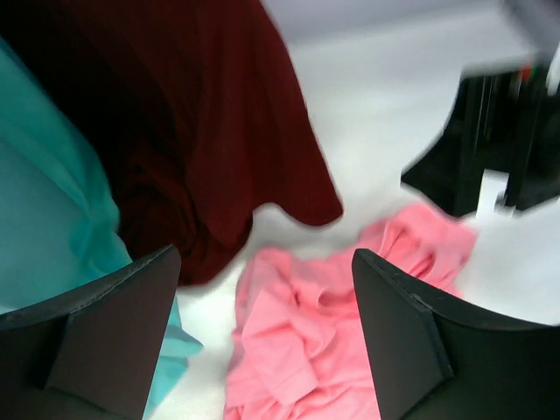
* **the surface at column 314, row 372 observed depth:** 0.400 m.
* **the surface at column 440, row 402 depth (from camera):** 0.072 m.
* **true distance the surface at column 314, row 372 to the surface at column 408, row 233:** 0.209 m.
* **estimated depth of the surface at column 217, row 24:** 0.226 m.
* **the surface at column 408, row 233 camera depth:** 0.442 m.
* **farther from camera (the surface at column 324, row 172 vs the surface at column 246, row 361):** The surface at column 246, row 361.
